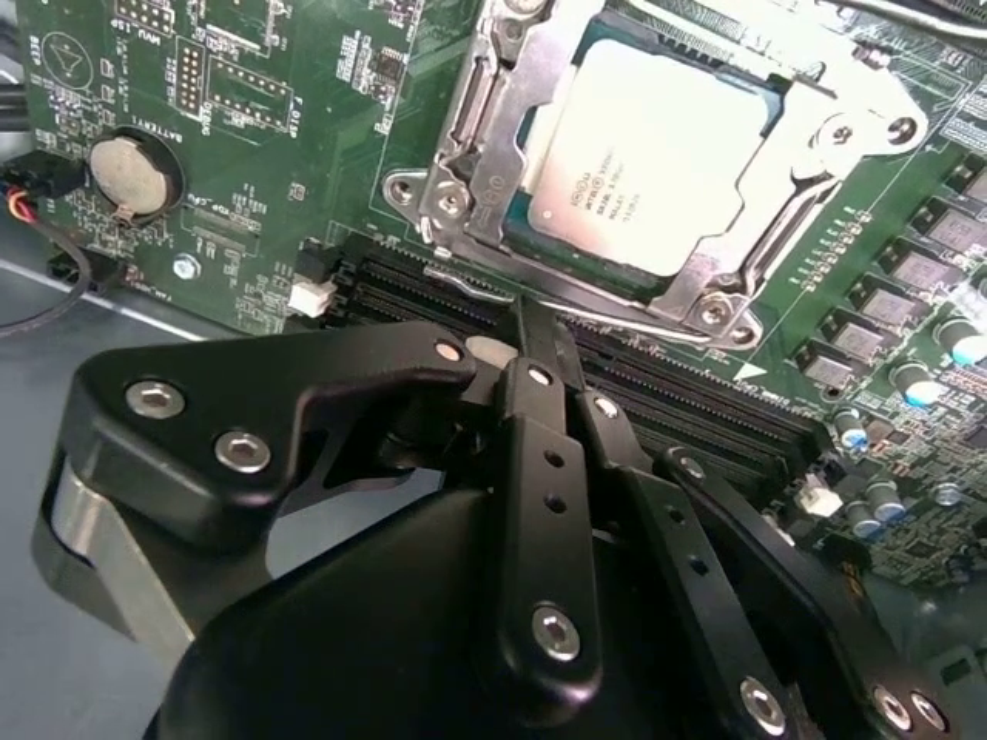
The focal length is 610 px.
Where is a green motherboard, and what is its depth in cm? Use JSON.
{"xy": [261, 94], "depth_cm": 14.4}
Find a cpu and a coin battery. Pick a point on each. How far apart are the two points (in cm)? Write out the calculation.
Cpu: at (648, 162), depth ~ 13.1 cm
Coin battery: at (138, 174), depth ~ 15.4 cm
Offset in the image plane ~ 12.4 cm
Depth offset = 15.4 - 13.1 = 2.3 cm
Distance = sqrt(offset in the image plane**2 + depth offset**2) = sqrt(12.4**2 + 2.3**2) = 12.6 cm
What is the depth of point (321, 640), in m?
0.061
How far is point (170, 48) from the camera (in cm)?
14.1
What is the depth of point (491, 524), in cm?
8.3
